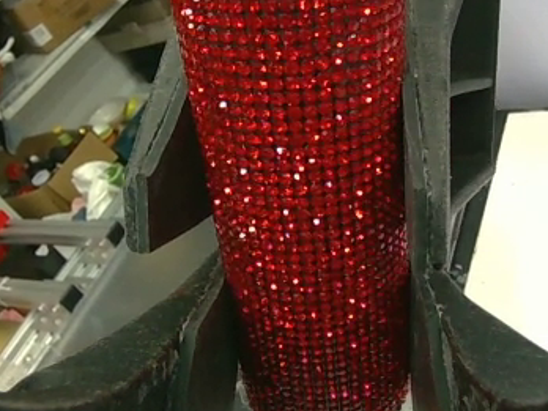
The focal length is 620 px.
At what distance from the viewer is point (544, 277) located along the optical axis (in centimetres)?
59.2

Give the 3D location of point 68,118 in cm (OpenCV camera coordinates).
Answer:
(-87.7, -37.7, 278.3)

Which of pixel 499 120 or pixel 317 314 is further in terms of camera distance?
pixel 499 120

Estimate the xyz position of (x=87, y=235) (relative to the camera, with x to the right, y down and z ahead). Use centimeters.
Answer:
(-28.0, 4.4, 98.7)

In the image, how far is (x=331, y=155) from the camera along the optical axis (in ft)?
0.30

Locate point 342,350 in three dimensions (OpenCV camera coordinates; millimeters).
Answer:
(13, 26, 113)

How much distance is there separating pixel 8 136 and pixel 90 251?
1.60 meters

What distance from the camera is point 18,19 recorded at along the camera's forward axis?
225.6cm

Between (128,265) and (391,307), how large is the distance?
0.83 metres

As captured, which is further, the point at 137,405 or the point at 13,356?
the point at 13,356

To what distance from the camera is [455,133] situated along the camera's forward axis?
0.500ft

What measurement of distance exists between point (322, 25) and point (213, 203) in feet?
0.12

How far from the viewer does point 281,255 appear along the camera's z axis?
101 mm

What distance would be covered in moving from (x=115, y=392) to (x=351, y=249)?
45mm

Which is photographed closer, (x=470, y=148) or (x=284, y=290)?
(x=284, y=290)

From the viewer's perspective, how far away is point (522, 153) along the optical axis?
28.43 inches

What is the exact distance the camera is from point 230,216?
103 mm

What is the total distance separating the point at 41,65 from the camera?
2.35m

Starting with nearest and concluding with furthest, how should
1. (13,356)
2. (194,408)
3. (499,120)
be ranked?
1. (194,408)
2. (499,120)
3. (13,356)

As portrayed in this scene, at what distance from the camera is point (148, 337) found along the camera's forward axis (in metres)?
0.09

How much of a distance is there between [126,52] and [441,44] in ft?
10.34

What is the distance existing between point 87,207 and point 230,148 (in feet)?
6.71

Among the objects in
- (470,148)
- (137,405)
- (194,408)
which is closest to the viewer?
(137,405)
